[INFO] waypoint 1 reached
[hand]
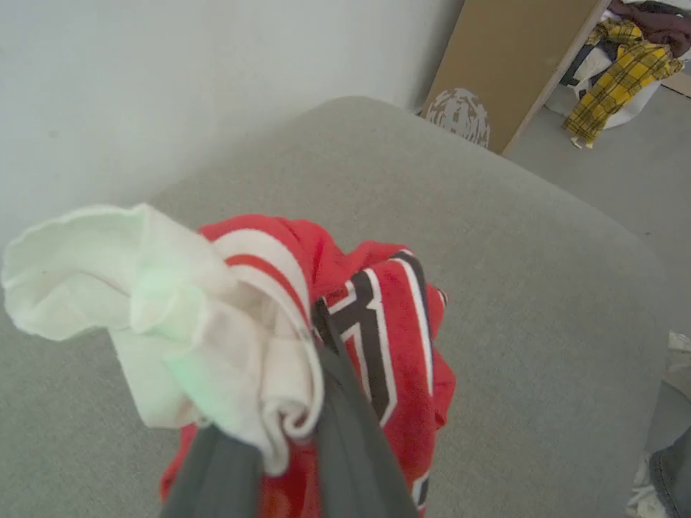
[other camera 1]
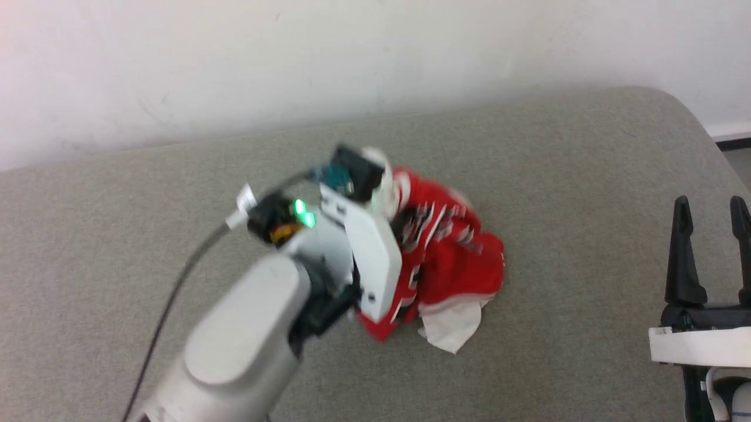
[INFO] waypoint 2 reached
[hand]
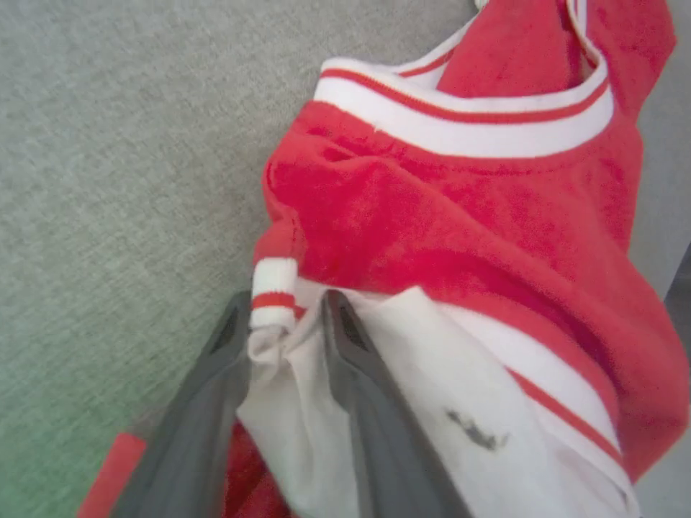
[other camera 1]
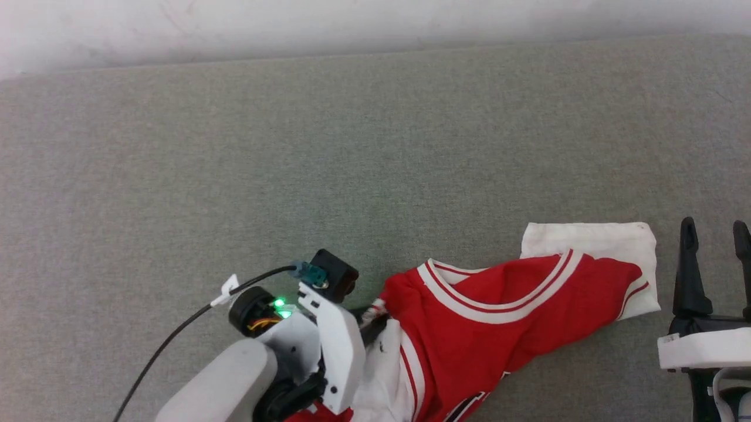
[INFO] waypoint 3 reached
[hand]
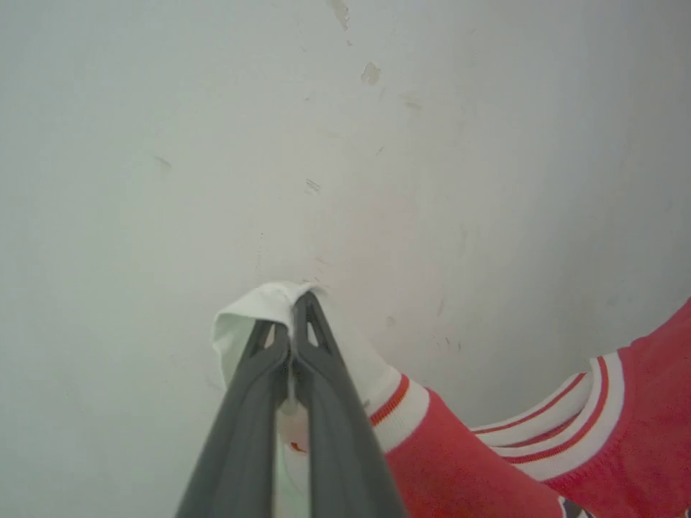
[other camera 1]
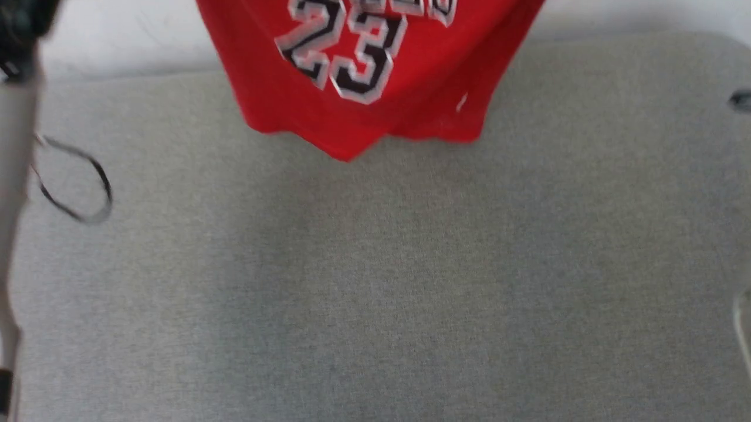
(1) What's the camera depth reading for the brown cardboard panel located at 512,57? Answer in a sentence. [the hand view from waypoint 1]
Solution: The brown cardboard panel located at 512,57 appears at a camera distance of 31.4 in.
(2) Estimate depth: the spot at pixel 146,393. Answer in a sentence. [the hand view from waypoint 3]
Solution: The z-distance from the camera to the spot at pixel 146,393 is 12.8 in.
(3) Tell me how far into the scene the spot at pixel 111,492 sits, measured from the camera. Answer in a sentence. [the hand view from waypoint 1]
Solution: The picture puts the spot at pixel 111,492 at a depth of 7.2 in.
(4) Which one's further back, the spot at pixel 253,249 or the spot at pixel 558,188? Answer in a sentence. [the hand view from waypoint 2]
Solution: Of the spot at pixel 253,249 and the spot at pixel 558,188, the camera is farther from the spot at pixel 558,188.
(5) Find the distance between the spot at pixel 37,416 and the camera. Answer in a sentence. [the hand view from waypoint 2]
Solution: The depth at the spot at pixel 37,416 is 3.0 in.
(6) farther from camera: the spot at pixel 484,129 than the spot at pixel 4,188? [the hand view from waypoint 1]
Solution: Yes.
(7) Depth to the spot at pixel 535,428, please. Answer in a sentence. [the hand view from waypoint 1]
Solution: The range from the camera to the spot at pixel 535,428 is 10.4 in.
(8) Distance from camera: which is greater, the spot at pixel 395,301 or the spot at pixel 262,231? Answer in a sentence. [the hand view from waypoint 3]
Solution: Of the spot at pixel 395,301 and the spot at pixel 262,231, the one farther from the camera is the spot at pixel 395,301.
